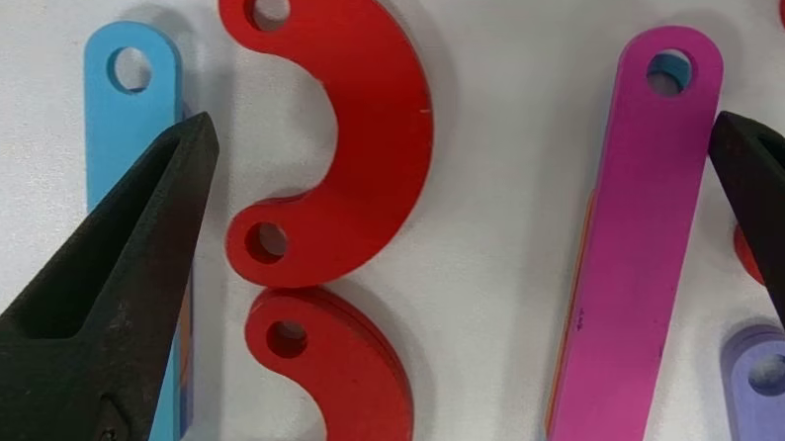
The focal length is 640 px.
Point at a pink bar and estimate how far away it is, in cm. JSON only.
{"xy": [634, 254], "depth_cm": 13.4}
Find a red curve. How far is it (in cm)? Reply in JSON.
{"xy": [348, 125], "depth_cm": 13.4}
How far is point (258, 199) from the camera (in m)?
0.147
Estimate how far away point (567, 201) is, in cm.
14.1
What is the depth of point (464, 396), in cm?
15.3
